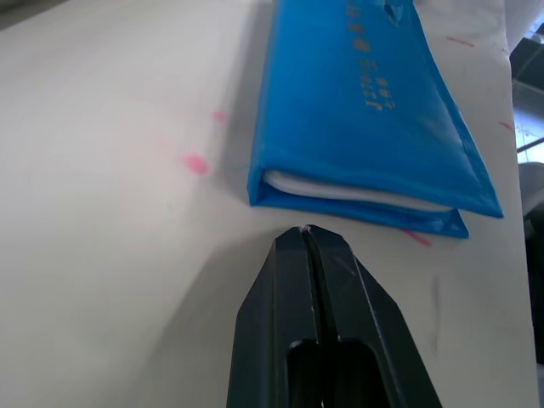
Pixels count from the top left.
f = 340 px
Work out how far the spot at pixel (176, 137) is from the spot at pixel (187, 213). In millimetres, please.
36 millimetres
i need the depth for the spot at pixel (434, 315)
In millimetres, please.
106 millimetres
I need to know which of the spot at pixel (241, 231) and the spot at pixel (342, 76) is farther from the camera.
the spot at pixel (342, 76)
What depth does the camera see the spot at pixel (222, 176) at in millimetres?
124 millimetres
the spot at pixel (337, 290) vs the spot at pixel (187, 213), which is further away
the spot at pixel (187, 213)
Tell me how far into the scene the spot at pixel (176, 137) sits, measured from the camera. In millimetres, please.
131 millimetres
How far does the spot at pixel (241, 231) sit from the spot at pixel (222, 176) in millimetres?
25 millimetres
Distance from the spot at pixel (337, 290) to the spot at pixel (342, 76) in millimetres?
97 millimetres
